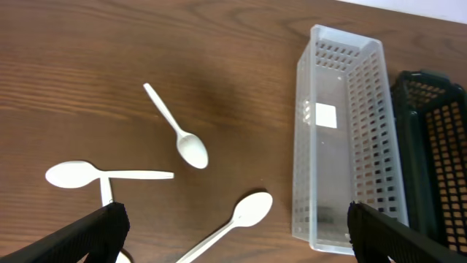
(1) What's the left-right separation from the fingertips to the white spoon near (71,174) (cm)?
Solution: left: 22.5 cm
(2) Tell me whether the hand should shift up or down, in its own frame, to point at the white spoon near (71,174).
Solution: down
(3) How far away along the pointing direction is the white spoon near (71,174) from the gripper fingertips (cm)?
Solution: 19.3 cm
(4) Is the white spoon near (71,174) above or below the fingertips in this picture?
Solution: above
